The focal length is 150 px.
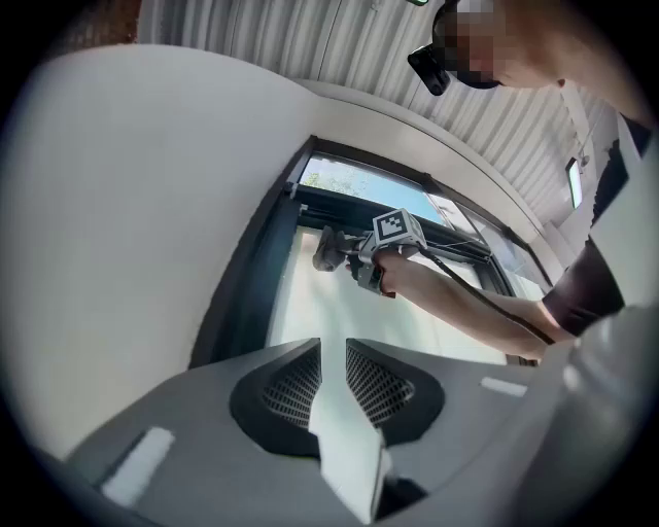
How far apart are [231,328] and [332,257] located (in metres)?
0.245

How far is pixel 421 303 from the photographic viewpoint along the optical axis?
0.768 feet

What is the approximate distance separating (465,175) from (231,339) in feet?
6.213

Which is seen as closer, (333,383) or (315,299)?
(333,383)

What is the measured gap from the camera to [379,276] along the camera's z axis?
0.285 metres

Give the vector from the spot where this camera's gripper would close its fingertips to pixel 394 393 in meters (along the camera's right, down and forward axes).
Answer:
(0.023, 0.012, -0.050)

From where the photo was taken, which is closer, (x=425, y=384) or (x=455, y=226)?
(x=425, y=384)

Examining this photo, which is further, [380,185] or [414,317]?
[380,185]

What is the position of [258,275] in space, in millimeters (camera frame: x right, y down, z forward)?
(-118, 21, 239)

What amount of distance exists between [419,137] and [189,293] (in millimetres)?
1521

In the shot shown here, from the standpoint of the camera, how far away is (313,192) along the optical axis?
384 millimetres

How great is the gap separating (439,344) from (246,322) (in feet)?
1.606

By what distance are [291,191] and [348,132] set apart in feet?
3.176

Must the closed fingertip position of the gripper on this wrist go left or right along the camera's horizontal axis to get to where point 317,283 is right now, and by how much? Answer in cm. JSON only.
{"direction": "left", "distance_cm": 4.0}

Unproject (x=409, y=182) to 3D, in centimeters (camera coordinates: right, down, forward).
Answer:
(66.6, -68.3, 116.6)

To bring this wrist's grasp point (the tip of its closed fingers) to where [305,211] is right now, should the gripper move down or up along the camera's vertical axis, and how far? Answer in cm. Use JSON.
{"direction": "up", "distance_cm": 18.7}

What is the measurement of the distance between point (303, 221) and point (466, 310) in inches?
16.41

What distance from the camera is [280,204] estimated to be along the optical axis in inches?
13.97

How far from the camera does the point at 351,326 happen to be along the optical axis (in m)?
0.326

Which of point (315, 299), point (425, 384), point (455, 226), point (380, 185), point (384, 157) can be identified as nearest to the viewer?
point (425, 384)

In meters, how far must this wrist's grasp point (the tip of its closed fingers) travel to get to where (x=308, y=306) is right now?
0.224

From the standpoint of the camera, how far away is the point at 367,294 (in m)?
0.390

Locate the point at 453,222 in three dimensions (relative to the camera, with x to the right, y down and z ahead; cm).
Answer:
(73.9, -23.9, 78.6)

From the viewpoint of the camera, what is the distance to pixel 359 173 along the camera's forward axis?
3.146 feet

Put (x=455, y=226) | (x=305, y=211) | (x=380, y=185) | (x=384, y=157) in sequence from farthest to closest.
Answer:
(x=384, y=157)
(x=380, y=185)
(x=455, y=226)
(x=305, y=211)

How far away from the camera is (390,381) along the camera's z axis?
0.209 ft

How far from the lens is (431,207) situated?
0.973m
